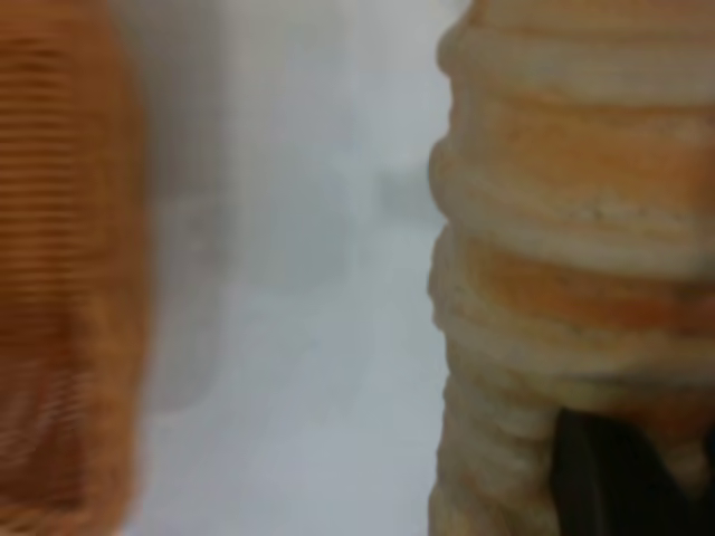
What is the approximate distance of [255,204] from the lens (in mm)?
281

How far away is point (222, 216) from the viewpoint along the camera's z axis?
284 mm

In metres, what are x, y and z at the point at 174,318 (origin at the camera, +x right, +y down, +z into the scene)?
(-0.079, 0.020, 0.303)

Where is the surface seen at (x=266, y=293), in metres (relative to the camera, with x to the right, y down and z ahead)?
(-0.037, 0.009, 0.295)

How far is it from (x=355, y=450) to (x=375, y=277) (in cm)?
8.7

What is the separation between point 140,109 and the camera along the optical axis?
27.2 cm

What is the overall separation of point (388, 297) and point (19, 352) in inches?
6.12

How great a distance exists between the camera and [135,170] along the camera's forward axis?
277 mm

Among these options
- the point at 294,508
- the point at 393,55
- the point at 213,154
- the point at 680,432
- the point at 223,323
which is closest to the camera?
the point at 680,432

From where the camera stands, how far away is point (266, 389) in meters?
0.31

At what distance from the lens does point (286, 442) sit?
0.32 meters

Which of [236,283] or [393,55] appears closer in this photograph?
[393,55]

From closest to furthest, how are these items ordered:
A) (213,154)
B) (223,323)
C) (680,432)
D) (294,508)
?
(680,432), (213,154), (223,323), (294,508)

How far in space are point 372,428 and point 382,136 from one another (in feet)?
0.44

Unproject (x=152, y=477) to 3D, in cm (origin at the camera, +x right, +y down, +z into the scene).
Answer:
(-9.7, 10.0, 33.5)

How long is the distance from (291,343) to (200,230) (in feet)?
0.21

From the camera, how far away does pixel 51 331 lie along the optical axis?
285mm

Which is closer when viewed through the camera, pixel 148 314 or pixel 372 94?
pixel 372 94

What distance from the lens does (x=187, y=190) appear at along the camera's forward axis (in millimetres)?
282

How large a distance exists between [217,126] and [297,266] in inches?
2.59

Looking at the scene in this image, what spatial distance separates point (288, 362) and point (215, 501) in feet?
0.29

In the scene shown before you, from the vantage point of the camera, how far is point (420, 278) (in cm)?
28.6

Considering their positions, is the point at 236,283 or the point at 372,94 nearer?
the point at 372,94
